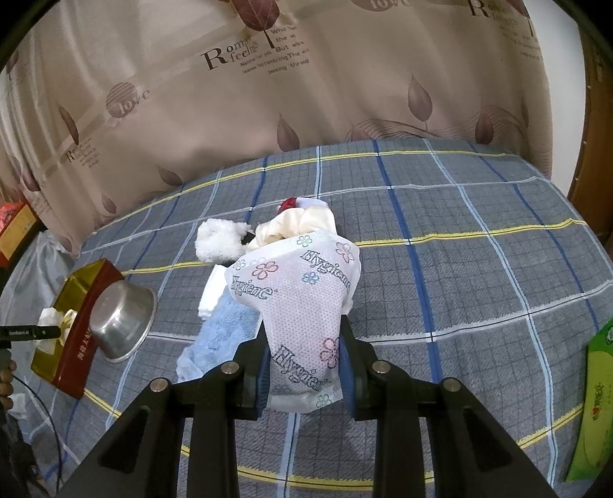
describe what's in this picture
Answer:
A black gripper holds up a printed cloth in front of a small pile of fabrics on a grey plaid surface, with a metal bowl and a box on the left and a patterned beige curtain behind.
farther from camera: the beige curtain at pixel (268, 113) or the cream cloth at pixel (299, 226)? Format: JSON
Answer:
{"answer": "beige curtain"}
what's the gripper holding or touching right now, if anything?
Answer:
a white cloth with flower prints
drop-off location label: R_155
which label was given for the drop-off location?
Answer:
The drop-off location label is R_155.
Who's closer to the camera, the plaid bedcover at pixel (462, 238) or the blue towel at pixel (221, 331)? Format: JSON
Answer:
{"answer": "blue towel"}
